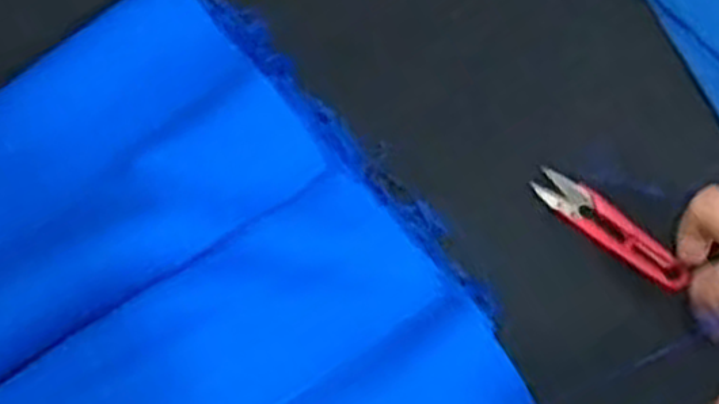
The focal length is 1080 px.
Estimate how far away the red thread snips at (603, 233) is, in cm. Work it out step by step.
Endpoints: (538, 175), (687, 287)
True size ≈ 10.9 cm
Apparent size = √((687 - 538)² + (287 - 175)²) = 186 px
Depth = focal length · true size / apparent size = 1080 · 10.9 / 186 = 63.3 cm
